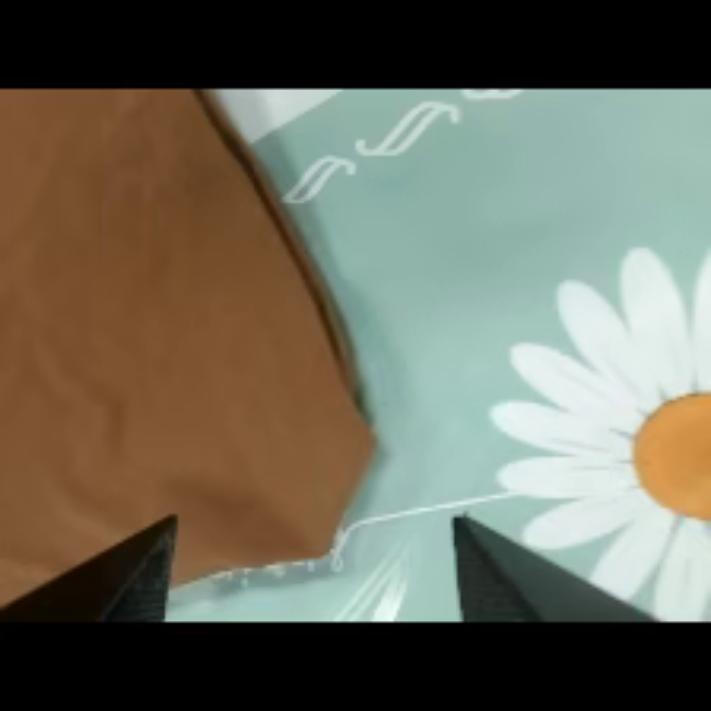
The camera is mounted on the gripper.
The distance from the camera to the spot at (x=236, y=452) is 30 cm.
The distance from the camera to the spot at (x=90, y=493) is 34 cm.
The distance from the camera to the spot at (x=588, y=439) is 23 cm.
